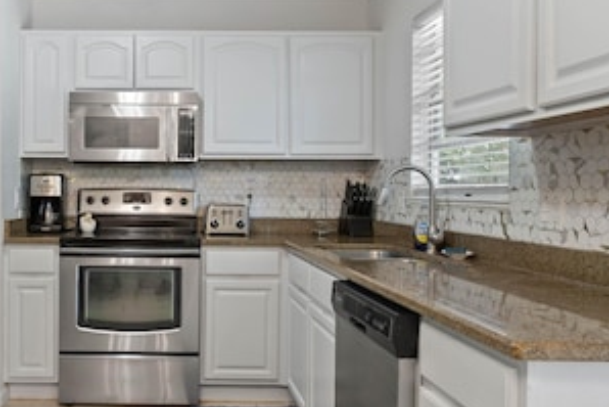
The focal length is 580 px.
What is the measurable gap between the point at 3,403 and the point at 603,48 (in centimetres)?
302

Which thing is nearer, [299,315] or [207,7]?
[299,315]

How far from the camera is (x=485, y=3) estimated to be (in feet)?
6.15

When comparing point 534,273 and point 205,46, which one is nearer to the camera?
point 534,273

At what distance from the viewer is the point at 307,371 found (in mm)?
2768

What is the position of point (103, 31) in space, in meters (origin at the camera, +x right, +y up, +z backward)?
(-1.19, 1.02, -3.26)

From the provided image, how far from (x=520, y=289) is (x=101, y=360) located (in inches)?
83.6

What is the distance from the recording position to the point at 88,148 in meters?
3.24

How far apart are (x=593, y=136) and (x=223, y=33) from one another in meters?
2.09

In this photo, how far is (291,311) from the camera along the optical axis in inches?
123

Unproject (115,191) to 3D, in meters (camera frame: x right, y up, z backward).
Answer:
(-1.20, 0.08, -3.52)

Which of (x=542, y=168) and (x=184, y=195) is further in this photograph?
(x=184, y=195)

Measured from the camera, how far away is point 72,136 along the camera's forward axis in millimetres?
3218

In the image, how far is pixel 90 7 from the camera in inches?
140

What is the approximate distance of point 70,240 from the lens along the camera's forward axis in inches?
117

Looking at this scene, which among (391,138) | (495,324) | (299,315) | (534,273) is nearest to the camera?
(495,324)

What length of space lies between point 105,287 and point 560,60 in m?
2.33

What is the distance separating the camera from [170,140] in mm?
3329

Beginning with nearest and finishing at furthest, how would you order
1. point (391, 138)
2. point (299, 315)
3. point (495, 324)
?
point (495, 324) < point (299, 315) < point (391, 138)

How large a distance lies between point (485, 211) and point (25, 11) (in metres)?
2.79

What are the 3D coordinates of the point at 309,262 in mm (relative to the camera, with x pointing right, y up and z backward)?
(1, -269, -2722)

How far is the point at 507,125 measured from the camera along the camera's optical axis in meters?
1.92

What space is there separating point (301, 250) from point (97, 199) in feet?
4.74
